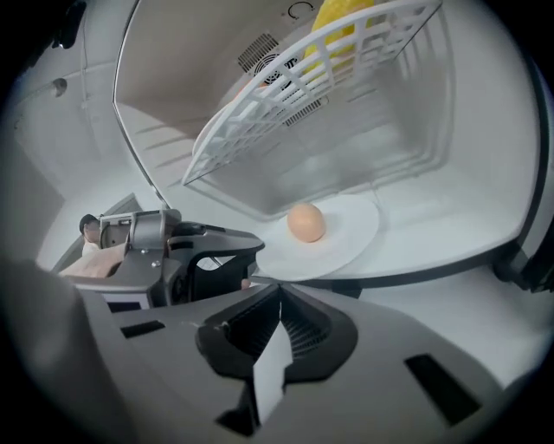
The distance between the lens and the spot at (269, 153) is 0.27 meters.
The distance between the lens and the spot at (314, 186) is 0.28 meters.
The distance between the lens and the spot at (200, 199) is 0.20 meters.
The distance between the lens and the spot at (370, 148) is 0.19 meters.
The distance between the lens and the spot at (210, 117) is 0.24 meters.
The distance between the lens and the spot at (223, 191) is 0.24 meters.
